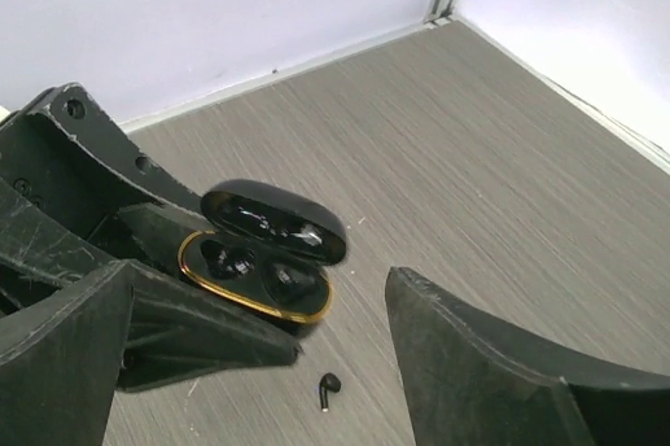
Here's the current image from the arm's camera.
Question: How far should you strafe to line up with the black earbud located at x=329, y=384 (millimetres)? Use signs: + is right.
Answer: 56

Question: How far does the camera sit from the black earbud located at x=329, y=384 (millimetres)?
Answer: 432

